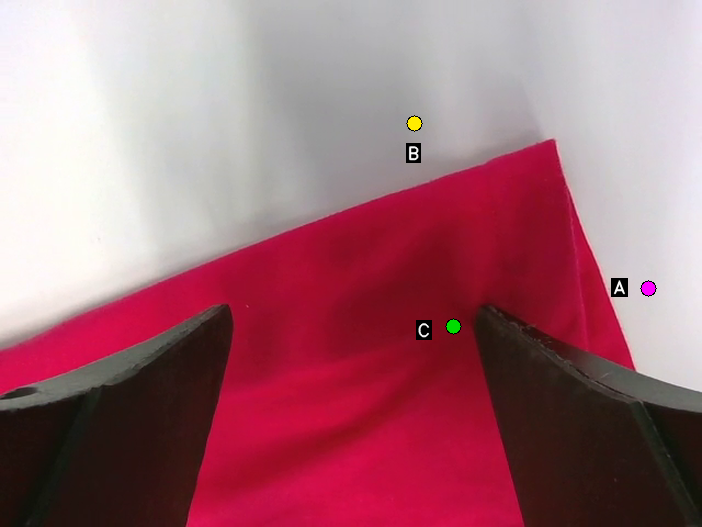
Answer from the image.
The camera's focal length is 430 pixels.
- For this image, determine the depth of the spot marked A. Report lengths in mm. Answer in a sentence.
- I'd say 142 mm.
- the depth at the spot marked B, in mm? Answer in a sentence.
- The spot marked B sits about 140 mm away.
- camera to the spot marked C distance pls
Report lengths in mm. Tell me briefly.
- About 156 mm from the camera.
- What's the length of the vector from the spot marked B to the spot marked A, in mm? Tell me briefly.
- Just about 95 mm.
